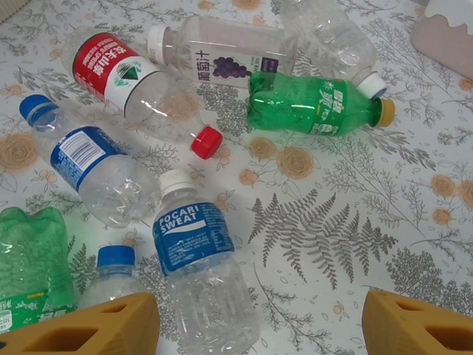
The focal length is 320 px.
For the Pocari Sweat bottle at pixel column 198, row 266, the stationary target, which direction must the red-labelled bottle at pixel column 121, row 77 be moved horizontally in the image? right
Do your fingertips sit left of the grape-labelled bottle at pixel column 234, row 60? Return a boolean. false
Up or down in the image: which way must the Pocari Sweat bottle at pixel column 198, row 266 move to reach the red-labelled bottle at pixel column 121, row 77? up
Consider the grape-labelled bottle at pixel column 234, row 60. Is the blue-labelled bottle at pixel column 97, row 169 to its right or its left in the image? left
